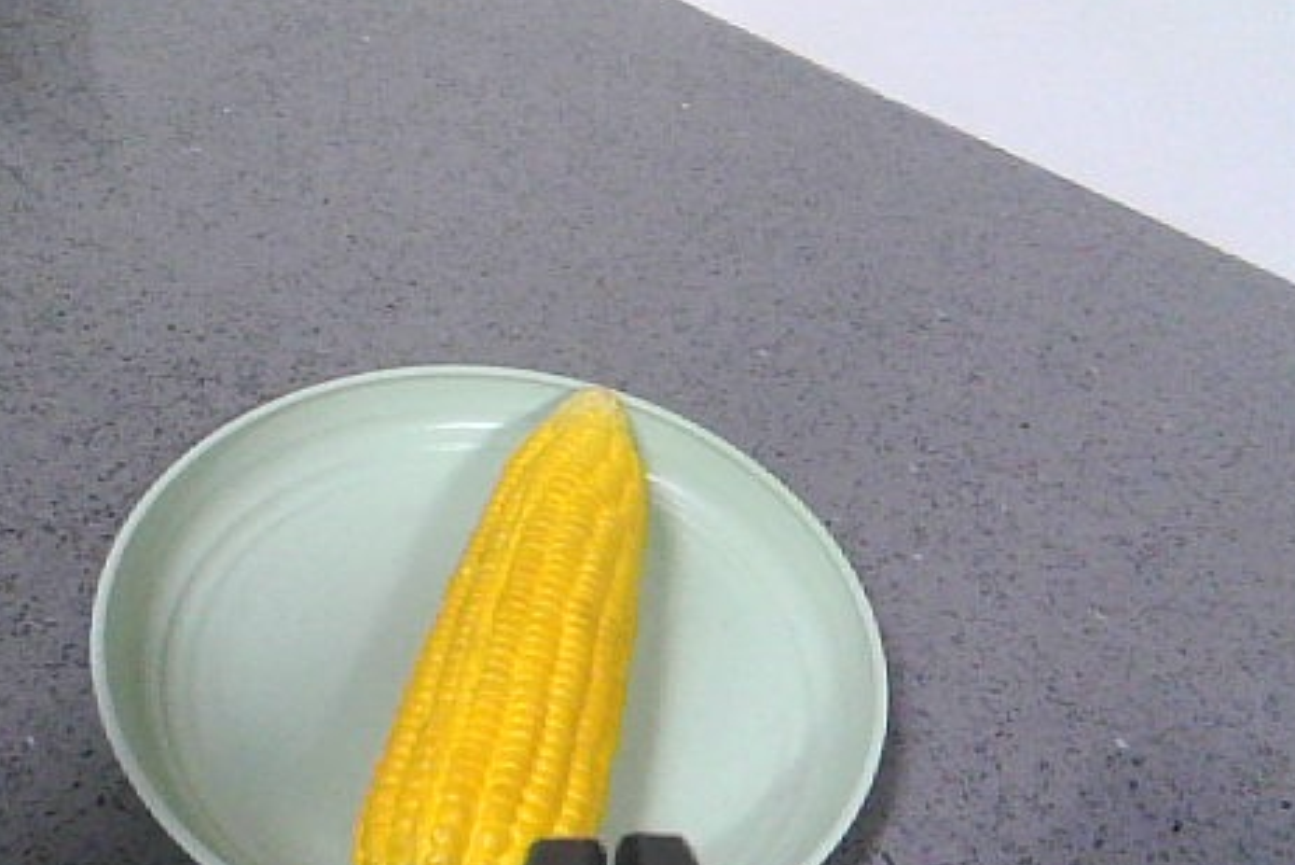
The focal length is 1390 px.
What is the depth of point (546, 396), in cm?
41.9
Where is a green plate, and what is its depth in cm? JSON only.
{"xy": [275, 569], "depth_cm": 37.3}
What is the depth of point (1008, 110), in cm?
61.5
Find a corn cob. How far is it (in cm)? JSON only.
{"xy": [499, 748], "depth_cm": 29.7}
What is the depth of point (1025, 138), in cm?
61.7
